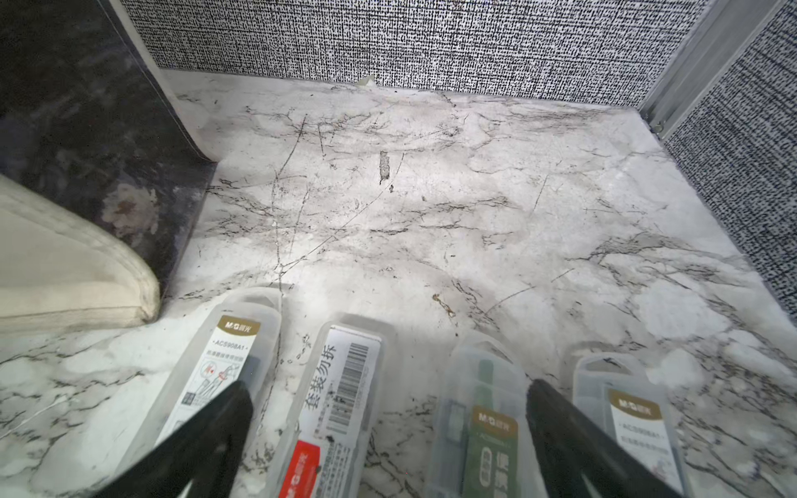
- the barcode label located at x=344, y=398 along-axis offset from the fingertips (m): 0.03
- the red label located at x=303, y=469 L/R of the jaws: left
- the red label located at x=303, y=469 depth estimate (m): 0.12
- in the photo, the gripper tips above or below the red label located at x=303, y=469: above
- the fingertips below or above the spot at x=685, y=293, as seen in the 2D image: below
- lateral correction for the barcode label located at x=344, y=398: left
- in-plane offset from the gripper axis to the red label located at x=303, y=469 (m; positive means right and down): -0.04, 0.05
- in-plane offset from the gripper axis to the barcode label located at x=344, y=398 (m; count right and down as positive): -0.02, 0.04
